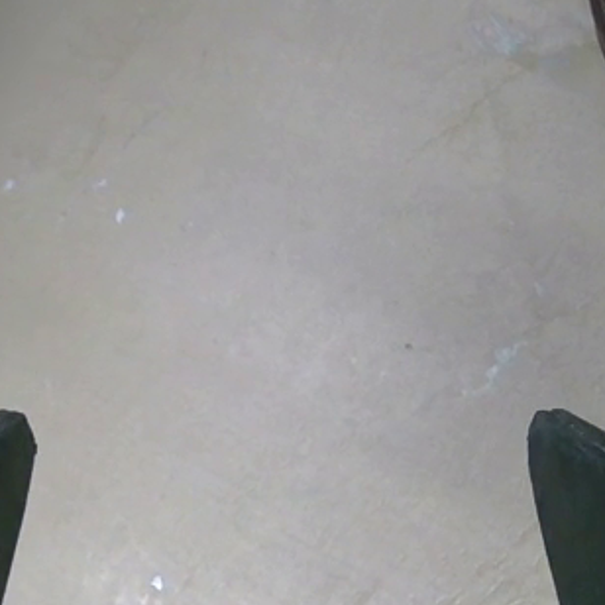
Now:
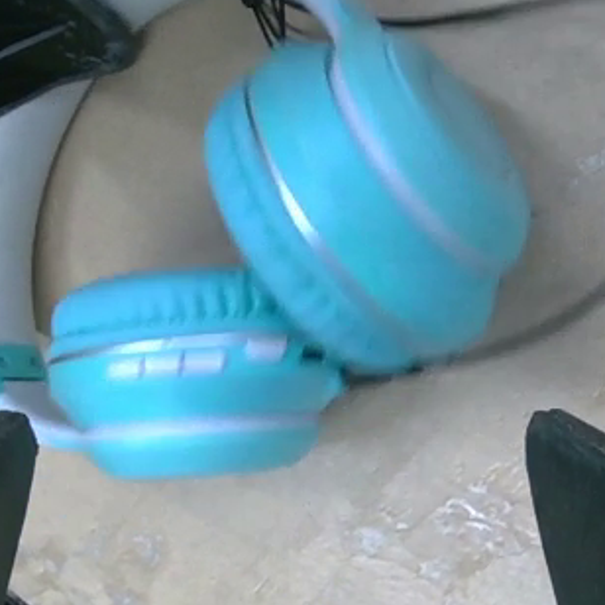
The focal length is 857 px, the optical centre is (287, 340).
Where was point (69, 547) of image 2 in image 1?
out of view
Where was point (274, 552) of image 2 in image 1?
out of view
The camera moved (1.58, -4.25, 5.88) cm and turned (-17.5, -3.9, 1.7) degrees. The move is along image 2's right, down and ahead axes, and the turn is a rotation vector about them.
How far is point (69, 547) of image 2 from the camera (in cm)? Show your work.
Same point in image 1: out of view, so can't triangulate
Depth ≈ 32.8 cm
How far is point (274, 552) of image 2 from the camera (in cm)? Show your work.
Same point in image 1: out of view, so can't triangulate
Depth ≈ 28.9 cm
